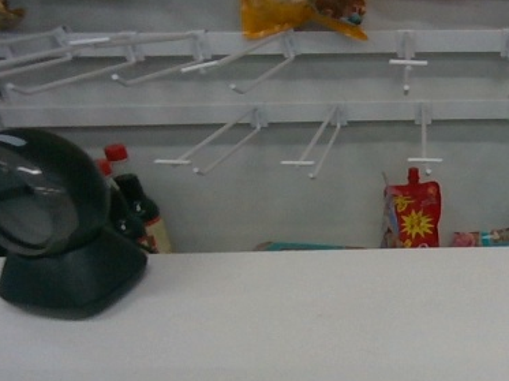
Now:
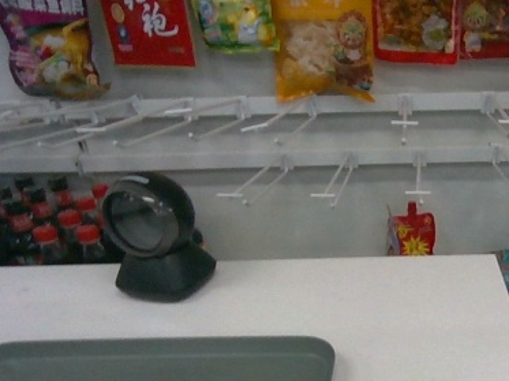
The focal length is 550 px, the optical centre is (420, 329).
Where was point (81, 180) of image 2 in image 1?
hidden
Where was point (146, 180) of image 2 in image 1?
[22, 143]
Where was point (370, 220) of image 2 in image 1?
[362, 189]
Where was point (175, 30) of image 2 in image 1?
out of view
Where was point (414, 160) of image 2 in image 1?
[416, 116]
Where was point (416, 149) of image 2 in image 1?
[420, 102]
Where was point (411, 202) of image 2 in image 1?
[412, 169]
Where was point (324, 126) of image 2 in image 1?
[304, 71]
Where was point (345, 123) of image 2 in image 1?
[331, 68]
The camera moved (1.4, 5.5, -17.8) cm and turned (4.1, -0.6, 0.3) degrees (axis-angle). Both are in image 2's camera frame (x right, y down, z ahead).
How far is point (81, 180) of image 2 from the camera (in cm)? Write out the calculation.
In image 1: hidden, so can't triangulate
Estimated depth ≈ 105.8 cm
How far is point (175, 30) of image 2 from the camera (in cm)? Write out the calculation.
In image 1: out of view, so can't triangulate
Estimated depth ≈ 89.2 cm
